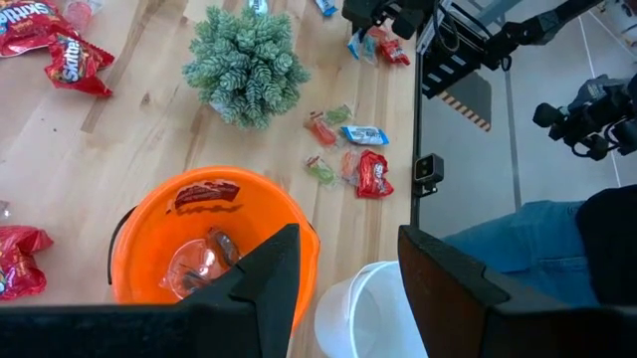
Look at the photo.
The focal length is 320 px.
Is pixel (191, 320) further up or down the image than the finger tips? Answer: Down.
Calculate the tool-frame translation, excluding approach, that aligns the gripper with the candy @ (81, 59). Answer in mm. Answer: 281 to the left, 63 up
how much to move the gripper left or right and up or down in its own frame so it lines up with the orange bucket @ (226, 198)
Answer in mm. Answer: 110 to the left, 75 down
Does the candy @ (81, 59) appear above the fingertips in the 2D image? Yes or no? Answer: Yes.
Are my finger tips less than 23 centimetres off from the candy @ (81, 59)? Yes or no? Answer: No.
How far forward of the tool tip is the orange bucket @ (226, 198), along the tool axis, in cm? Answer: 21.3
